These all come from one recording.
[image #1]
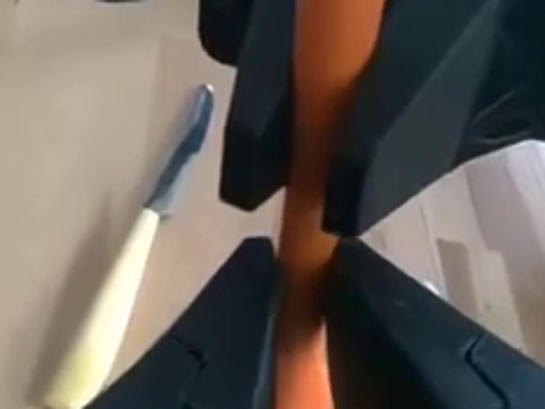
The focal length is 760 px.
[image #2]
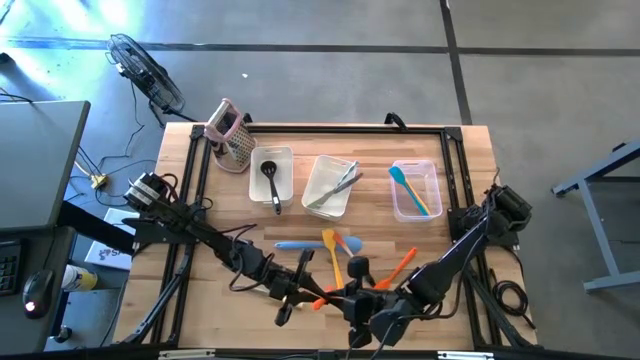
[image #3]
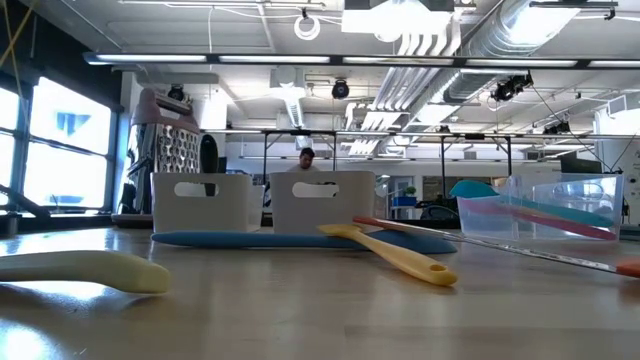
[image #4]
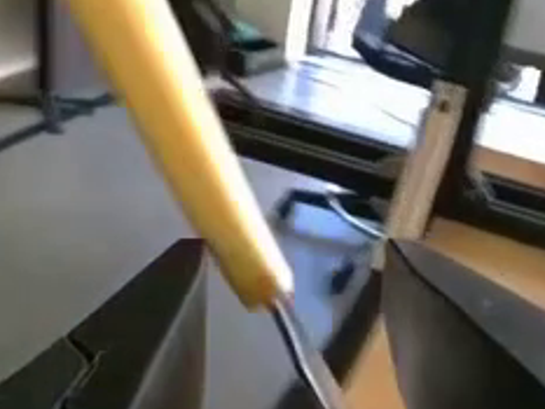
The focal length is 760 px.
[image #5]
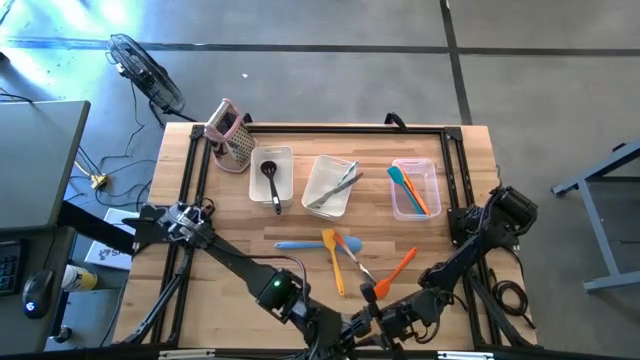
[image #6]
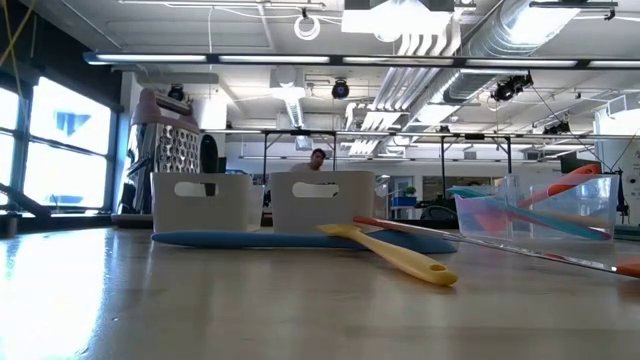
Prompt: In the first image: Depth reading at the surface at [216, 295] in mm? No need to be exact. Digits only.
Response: 85

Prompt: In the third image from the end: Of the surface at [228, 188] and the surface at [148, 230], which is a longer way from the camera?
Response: surface at [148, 230]

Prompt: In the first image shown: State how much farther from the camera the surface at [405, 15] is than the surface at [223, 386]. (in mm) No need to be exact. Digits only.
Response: 24

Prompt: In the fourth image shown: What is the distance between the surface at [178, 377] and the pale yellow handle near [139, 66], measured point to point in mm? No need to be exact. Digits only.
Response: 42

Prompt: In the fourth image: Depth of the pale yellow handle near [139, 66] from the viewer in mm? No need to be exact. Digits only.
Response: 99

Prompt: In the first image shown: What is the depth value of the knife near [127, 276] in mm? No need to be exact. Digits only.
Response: 350

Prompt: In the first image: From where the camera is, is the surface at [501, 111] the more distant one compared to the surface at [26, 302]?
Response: no

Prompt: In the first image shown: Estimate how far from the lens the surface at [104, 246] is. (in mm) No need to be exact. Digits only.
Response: 365

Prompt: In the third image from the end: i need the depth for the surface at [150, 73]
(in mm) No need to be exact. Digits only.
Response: 100

